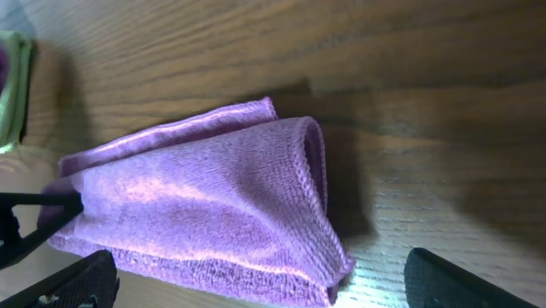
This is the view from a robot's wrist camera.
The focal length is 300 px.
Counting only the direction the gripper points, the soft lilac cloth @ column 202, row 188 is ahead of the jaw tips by 6.6 centimeters.
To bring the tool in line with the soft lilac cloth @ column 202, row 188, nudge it left.
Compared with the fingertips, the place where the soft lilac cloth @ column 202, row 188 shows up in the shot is higher.
